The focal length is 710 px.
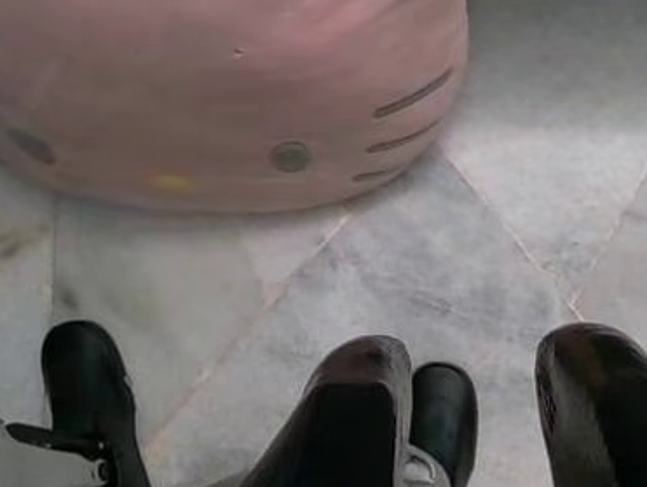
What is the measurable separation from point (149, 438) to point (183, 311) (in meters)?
0.120

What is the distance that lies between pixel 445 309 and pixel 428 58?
239 millimetres

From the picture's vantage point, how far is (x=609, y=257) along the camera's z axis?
24.79 inches

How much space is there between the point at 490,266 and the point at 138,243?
32.8 centimetres

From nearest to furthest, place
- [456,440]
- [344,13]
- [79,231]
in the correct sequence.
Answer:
1. [344,13]
2. [456,440]
3. [79,231]

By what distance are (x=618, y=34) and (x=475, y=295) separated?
290 mm

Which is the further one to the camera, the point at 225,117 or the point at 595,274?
the point at 595,274

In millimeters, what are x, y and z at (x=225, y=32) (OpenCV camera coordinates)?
(-57, -126, 442)

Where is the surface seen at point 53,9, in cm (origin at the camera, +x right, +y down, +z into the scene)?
(-15.6, -13.6, 44.3)

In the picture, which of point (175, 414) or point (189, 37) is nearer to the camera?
point (189, 37)

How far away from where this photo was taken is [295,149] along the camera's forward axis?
0.537 m

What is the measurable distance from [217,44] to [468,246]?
305 mm

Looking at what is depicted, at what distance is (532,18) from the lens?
0.669 m

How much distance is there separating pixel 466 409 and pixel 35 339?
401 mm

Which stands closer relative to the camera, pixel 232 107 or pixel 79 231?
pixel 232 107

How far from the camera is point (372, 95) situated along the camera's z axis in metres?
0.499

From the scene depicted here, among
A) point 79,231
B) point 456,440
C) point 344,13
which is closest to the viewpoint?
point 344,13

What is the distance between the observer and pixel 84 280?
26.82 inches

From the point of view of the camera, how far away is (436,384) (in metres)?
0.610

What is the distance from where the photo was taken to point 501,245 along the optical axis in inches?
25.26

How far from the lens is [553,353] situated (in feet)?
0.301

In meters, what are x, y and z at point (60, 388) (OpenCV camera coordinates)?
(-0.230, 0.129, 0.644)

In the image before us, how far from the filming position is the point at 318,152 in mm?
547
